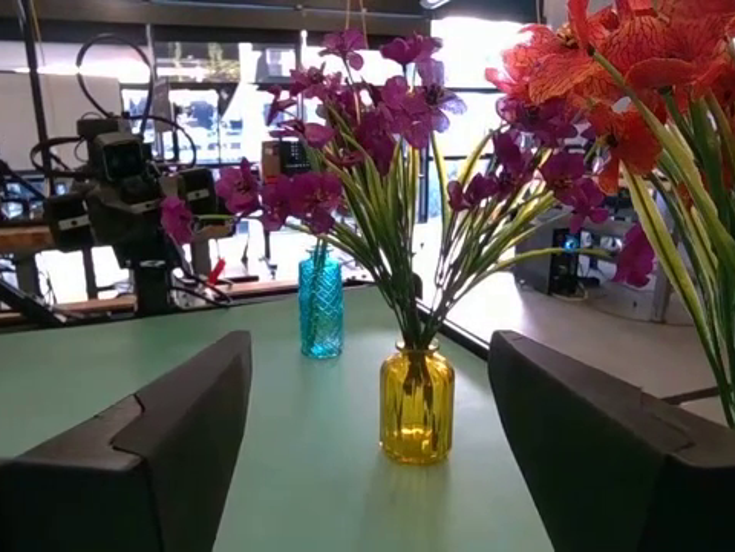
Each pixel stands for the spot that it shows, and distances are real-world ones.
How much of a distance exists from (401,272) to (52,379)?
1.413ft

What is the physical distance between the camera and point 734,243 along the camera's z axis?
0.190 m

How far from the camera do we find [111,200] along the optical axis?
19.86 inches

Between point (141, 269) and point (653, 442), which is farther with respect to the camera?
point (141, 269)

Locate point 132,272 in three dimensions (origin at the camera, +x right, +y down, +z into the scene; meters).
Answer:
(-0.335, -0.005, 0.689)

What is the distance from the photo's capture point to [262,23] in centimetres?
456.2

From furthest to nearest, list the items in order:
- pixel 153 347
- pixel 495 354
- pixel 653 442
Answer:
pixel 153 347
pixel 495 354
pixel 653 442

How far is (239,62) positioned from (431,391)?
479.6 cm

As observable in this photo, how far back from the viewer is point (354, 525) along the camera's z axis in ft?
1.108

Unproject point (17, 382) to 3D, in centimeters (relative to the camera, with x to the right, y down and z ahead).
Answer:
(-38.4, 11.7, 52.1)

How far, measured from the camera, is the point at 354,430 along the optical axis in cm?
45.1

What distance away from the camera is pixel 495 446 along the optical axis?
429 millimetres

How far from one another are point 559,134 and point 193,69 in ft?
16.100

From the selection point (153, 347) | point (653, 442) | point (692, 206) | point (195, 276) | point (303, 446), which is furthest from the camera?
point (195, 276)

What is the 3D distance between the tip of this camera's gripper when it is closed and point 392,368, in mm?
298

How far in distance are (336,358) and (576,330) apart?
278.8cm

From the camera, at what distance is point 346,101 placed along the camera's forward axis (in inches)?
11.02

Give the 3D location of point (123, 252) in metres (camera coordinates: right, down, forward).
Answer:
(-0.339, -0.033, 0.670)

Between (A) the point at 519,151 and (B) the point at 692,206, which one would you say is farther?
(A) the point at 519,151

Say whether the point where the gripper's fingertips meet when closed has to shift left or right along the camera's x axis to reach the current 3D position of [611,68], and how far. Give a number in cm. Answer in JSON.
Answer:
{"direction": "right", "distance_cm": 8.3}

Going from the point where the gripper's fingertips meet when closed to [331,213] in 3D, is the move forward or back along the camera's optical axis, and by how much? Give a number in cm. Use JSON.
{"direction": "forward", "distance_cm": 17.2}

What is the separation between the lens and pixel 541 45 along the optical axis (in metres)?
0.214

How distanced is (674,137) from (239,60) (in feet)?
16.202

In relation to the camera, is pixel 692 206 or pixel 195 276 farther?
pixel 195 276

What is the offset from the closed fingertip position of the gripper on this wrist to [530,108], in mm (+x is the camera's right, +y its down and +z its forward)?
(70, -94, 121)

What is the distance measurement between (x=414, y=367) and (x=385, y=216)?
132mm

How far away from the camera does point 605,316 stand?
3.325 metres
